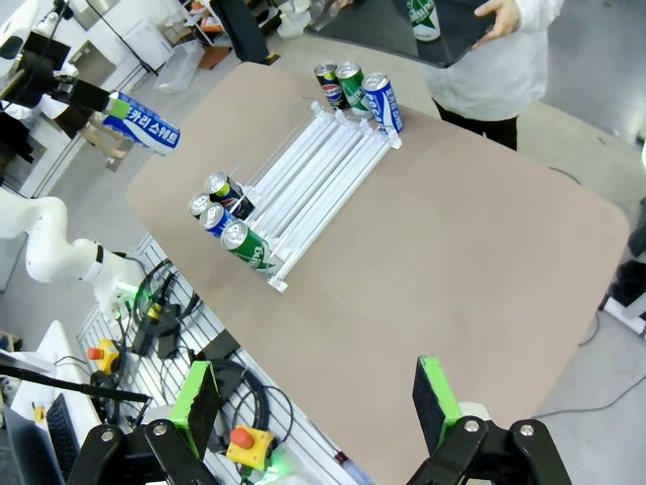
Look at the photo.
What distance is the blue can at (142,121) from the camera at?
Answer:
44.0 centimeters
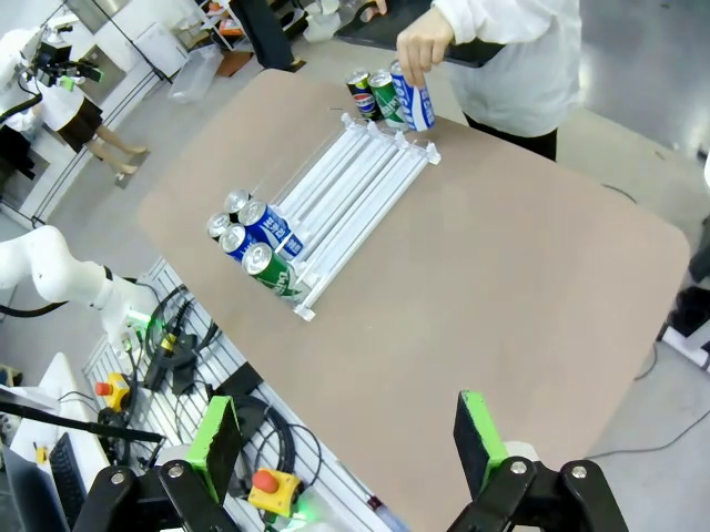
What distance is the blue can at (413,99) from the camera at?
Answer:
63.1 centimeters
